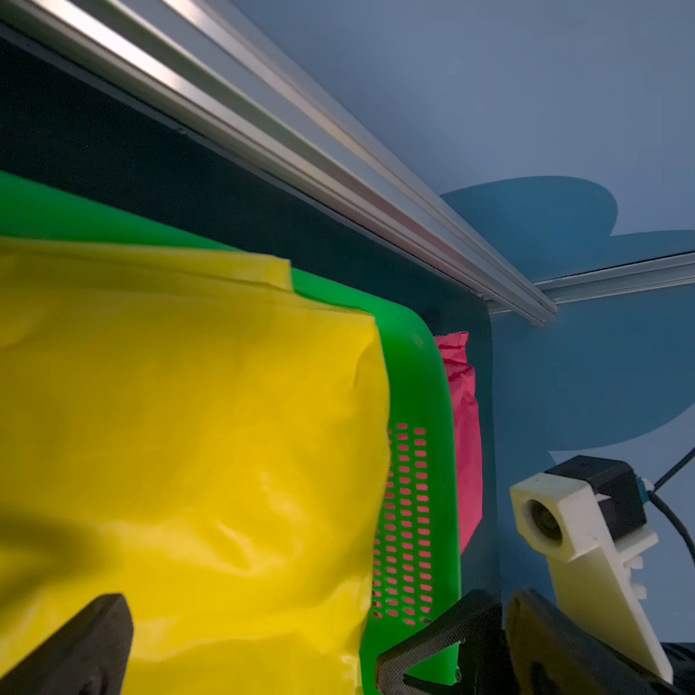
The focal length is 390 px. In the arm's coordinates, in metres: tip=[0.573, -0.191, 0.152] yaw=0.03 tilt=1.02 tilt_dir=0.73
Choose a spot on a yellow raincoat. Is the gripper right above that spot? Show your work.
Yellow raincoat: pixel (133, 420)
Where the gripper would land: (193, 534)
Gap right in the picture ≈ -0.022 m
Gap up in the picture ≈ 0.036 m
Picture right, in the arm's axes = (cos(yaw), sin(yaw)) = (cos(0.03), sin(0.03)) = (1.000, 0.030)
Picture up, in the arm's axes = (-sin(yaw), cos(yaw)) = (-0.030, 1.000)
Move = gap right × picture right + gap up × picture up = -0.022 × (1.000, 0.030) + 0.036 × (-0.030, 1.000) = (-0.023, 0.035) m
Goal = tip + move = (0.573, -0.191) + (-0.023, 0.035) = (0.550, -0.156) m
Distance to move = √((-0.023)² + 0.035²) = 0.042 m
Lined up (within 0.02 m)? 0.042 ≥ 0.02, so no
